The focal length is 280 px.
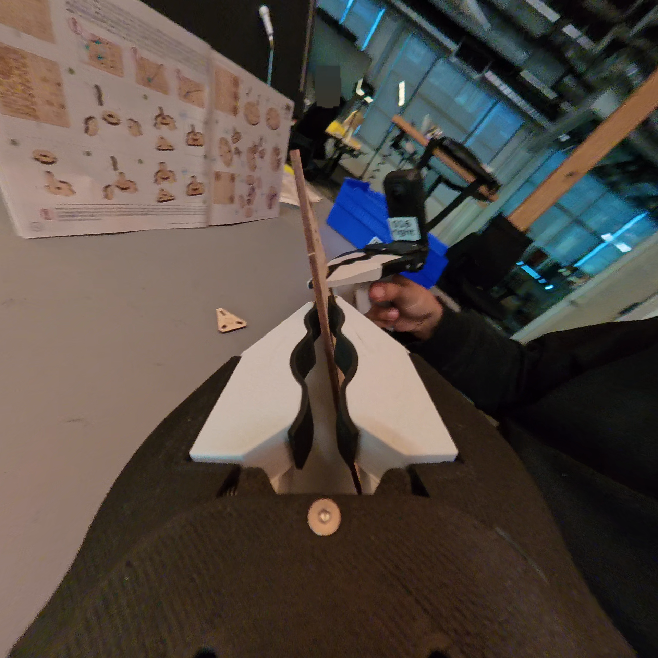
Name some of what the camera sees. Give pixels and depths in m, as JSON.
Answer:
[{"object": "open instruction booklet", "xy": [142, 124], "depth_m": 0.244}]

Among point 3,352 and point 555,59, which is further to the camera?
point 555,59

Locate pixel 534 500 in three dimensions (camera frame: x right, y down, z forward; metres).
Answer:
(0.042, 0.035, 0.057)

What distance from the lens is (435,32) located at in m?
4.618

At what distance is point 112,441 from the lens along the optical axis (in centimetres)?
14.8

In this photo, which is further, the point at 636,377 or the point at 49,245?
the point at 636,377

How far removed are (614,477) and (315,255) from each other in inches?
14.41

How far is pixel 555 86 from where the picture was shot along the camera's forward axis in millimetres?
3882

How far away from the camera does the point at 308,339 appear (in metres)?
0.104

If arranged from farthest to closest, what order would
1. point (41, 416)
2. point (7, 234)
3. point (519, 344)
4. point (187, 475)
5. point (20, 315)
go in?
1. point (519, 344)
2. point (7, 234)
3. point (20, 315)
4. point (41, 416)
5. point (187, 475)

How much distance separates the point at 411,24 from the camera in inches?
192.67

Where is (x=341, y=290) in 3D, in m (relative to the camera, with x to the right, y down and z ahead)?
(0.019, -0.061, 0.432)

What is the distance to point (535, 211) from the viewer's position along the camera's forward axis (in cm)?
245.5

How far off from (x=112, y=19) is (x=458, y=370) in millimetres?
496

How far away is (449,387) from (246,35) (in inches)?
18.03

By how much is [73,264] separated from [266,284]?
6.79 inches

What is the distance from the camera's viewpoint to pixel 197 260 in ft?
0.961

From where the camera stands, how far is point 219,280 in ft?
0.958
